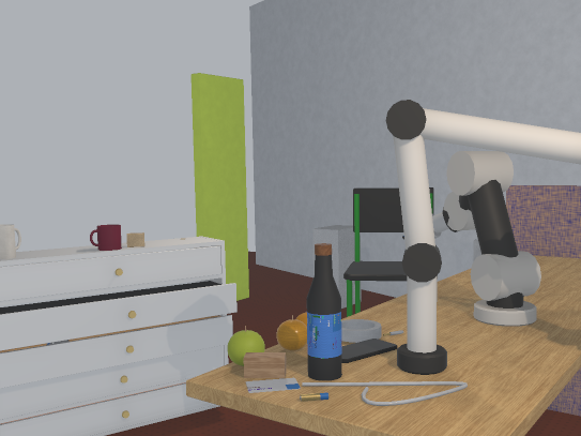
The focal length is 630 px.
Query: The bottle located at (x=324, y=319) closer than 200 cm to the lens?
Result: yes
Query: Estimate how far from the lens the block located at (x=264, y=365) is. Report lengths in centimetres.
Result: approximately 108.7 cm
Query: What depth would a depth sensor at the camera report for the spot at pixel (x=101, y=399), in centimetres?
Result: approximately 229.9 cm
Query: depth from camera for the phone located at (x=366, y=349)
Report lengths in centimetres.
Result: approximately 121.6 cm
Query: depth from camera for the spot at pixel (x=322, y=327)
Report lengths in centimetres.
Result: approximately 106.1 cm
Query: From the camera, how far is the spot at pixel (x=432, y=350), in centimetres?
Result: approximately 110.5 cm
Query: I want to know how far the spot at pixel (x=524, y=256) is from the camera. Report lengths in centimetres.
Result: approximately 143.8 cm
